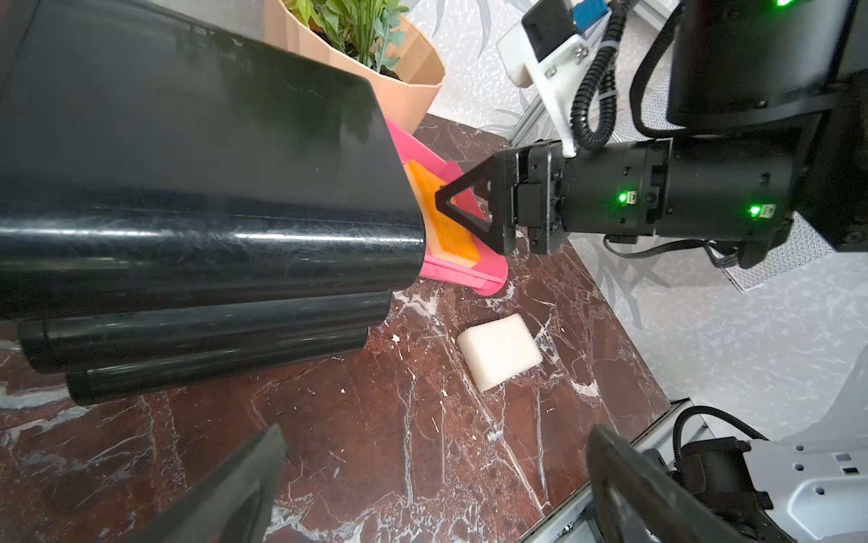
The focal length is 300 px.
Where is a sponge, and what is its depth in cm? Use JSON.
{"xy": [450, 244], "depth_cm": 30.3}
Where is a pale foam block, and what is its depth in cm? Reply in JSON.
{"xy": [498, 347], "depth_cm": 39.2}
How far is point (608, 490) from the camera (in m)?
0.083
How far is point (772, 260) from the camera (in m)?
0.468
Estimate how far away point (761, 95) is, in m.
0.134
